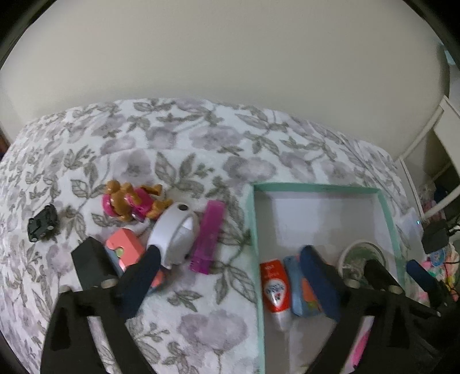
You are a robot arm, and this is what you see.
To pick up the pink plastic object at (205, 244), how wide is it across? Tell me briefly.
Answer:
Around 0.020 metres, I'd say.
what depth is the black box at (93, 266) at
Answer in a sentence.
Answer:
It's about 0.120 metres away.
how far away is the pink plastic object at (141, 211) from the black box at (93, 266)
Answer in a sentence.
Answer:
I get 0.078 metres.
